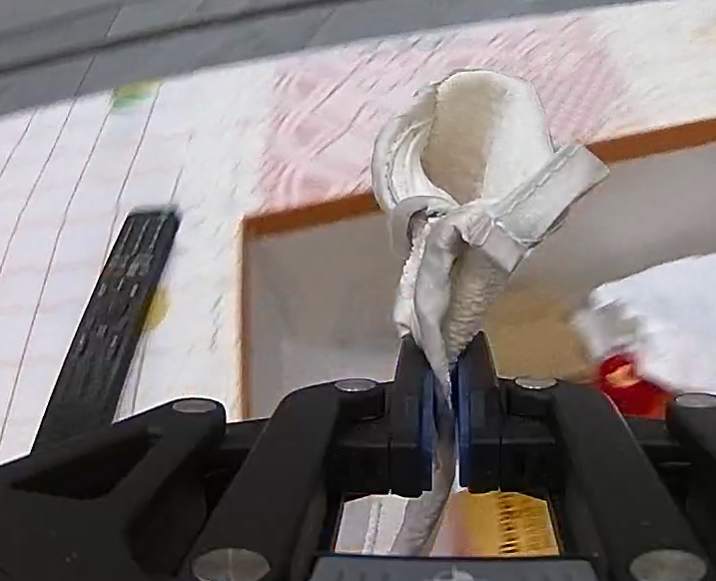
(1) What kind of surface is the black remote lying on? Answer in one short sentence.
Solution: It is lying on a whitish surface with thin lines.
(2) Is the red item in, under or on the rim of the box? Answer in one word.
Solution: In
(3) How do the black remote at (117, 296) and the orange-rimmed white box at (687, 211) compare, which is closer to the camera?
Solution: The orange-rimmed white box
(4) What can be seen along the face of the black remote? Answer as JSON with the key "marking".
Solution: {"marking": "rows of small buttons"}
